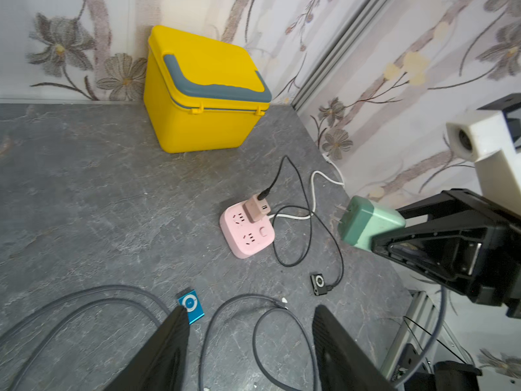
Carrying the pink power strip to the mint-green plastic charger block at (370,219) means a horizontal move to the right in the frame.
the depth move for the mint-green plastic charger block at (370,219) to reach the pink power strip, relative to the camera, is farther
